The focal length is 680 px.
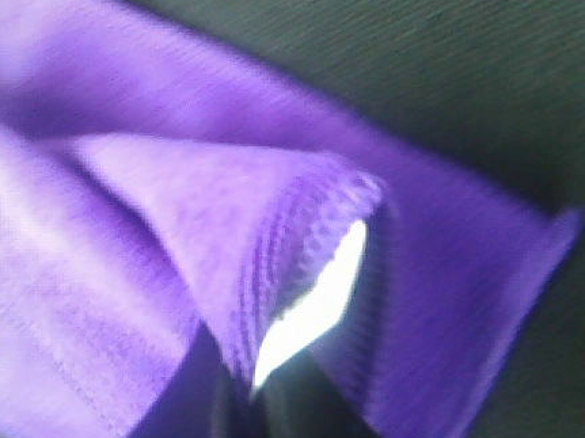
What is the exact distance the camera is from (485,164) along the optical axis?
153mm

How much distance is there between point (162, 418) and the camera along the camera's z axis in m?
0.082

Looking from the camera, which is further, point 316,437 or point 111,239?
point 111,239

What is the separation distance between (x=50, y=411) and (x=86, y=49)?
4.09 inches

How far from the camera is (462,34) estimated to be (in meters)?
0.153

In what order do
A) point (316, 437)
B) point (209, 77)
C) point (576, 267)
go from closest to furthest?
point (316, 437), point (576, 267), point (209, 77)

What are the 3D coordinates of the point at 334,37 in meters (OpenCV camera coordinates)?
(0.010, -0.044, 0.163)

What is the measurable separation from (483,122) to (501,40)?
18mm

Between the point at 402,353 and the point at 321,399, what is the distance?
72 mm

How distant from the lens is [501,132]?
0.151 meters

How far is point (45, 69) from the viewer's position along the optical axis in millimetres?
188

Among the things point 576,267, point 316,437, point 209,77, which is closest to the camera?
point 316,437

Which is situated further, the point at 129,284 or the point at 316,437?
the point at 129,284

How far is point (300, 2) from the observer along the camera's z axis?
0.166 m

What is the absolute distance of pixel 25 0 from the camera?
0.624ft

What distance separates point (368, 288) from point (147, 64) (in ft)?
0.271

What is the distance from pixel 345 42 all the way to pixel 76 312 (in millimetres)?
95

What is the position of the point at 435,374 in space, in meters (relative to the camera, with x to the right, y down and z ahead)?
(0.031, 0.034, 0.157)

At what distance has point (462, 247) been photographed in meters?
0.153

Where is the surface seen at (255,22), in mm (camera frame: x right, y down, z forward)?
(-9, -50, 170)

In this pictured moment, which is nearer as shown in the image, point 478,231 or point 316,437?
point 316,437

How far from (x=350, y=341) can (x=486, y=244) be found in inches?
1.44

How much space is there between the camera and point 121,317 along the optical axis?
164 mm
